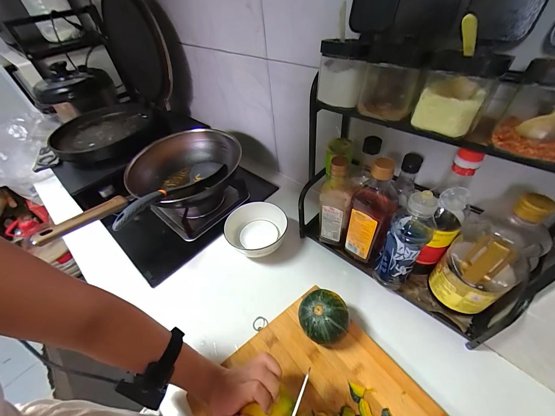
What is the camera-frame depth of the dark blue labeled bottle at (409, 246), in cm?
45.2
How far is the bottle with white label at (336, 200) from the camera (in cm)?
51.4
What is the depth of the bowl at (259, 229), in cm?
61.7
